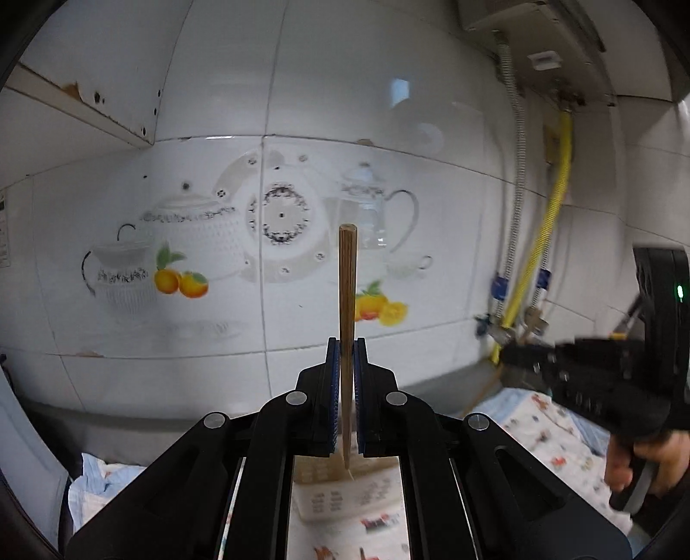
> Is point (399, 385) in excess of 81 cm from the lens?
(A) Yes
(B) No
B
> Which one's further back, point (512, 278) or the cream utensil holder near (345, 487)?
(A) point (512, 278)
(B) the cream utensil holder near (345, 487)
A
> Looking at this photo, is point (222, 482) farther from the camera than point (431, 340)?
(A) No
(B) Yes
A
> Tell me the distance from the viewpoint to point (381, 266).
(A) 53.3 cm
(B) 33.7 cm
B
